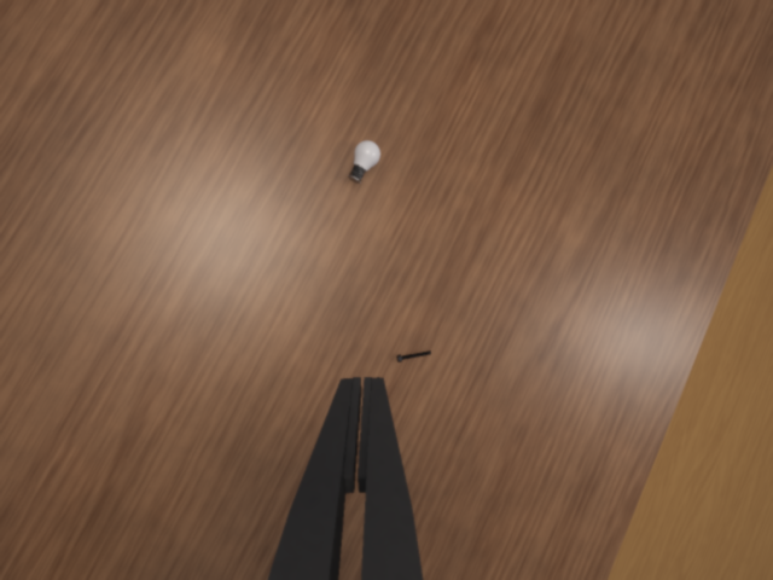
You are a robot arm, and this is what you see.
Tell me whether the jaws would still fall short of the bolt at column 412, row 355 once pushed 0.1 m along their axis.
yes
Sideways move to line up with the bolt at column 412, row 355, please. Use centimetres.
3.0 cm right
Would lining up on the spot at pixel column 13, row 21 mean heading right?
no
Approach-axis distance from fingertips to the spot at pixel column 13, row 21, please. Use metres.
about 0.294 m
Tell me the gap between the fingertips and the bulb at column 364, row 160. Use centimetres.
about 29.6 cm
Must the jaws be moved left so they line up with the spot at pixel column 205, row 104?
yes
